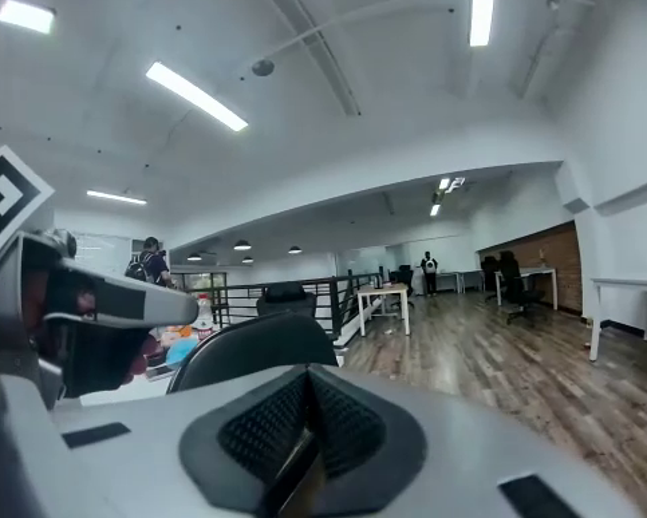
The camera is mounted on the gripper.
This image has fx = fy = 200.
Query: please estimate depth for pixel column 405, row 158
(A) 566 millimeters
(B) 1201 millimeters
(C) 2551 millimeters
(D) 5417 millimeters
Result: C
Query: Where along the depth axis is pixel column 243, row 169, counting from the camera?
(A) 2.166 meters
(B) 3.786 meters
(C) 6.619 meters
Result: B
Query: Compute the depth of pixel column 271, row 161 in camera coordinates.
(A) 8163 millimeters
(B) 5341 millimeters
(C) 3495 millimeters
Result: C
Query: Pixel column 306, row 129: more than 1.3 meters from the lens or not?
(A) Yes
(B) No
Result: A
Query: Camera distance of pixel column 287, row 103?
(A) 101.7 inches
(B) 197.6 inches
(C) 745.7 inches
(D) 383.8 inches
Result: A
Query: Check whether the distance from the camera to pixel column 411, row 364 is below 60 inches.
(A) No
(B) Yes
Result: A
